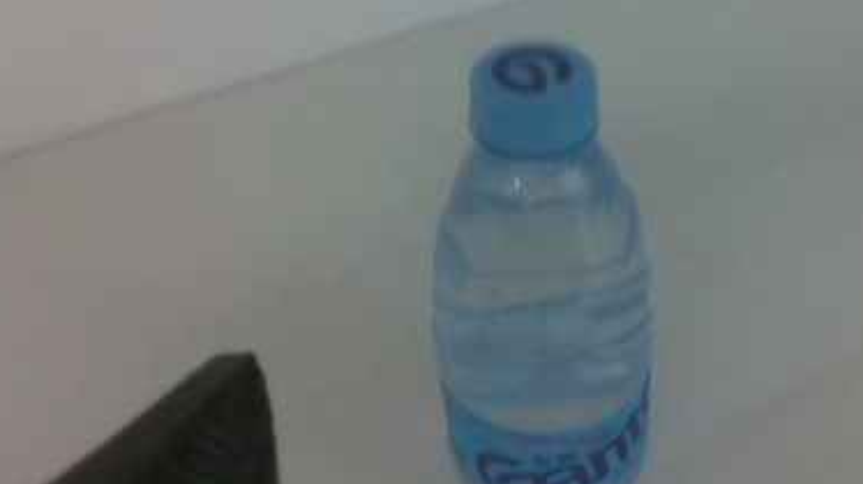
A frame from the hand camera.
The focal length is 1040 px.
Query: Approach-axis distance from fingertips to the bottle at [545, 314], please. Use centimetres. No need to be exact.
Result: 14 centimetres
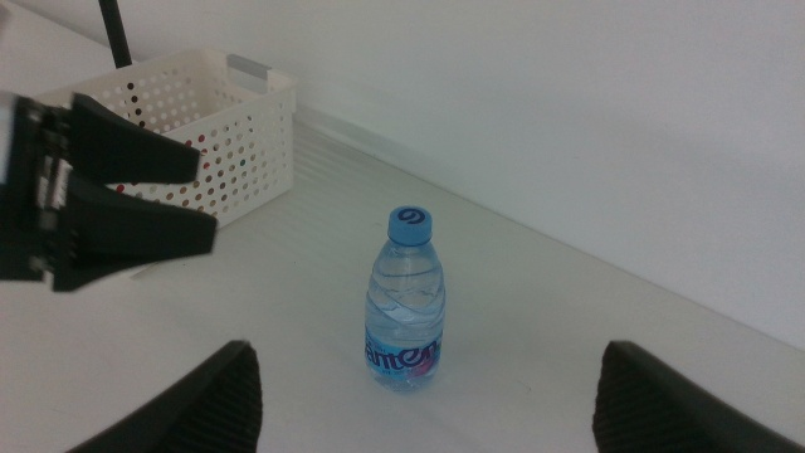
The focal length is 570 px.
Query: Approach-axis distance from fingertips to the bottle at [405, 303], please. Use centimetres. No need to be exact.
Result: 27 centimetres
